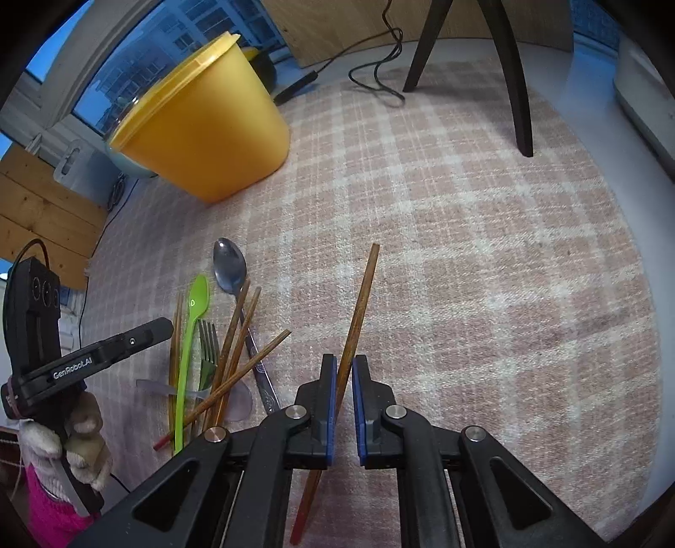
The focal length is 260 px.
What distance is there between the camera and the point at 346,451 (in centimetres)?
14.3

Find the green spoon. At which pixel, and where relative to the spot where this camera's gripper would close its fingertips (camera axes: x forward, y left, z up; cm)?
[194,312], offset (8.8, 13.8, 1.8)

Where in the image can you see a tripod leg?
[517, 84]

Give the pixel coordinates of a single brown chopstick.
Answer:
(362,295)

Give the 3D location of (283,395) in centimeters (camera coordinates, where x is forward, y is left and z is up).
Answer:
(16.8, 3.9, -7.1)

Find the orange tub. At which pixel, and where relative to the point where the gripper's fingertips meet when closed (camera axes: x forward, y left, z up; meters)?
[203, 127], offset (0.025, 0.110, 0.169)

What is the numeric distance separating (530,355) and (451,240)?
90 millimetres

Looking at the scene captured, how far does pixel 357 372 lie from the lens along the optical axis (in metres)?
0.106

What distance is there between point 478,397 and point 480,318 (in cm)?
4.7

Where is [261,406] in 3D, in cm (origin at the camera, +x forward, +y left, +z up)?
(17.2, 5.7, -8.3)

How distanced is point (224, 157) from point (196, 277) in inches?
4.71

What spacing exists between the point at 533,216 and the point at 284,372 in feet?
0.688

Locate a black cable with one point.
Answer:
(380, 80)

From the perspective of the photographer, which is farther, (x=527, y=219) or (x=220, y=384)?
(x=220, y=384)

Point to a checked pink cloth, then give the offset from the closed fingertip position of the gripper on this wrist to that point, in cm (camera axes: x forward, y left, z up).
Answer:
(485, 253), offset (1.9, -9.3, 6.2)

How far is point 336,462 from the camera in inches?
5.63

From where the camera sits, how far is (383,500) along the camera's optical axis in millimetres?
125

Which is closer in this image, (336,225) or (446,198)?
(446,198)

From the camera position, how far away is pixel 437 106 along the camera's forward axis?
19.5 cm

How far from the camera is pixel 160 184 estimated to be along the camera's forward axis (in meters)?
0.347

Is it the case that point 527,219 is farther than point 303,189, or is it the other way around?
point 303,189

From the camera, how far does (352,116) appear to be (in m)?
0.225

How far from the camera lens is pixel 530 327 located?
12.6 cm
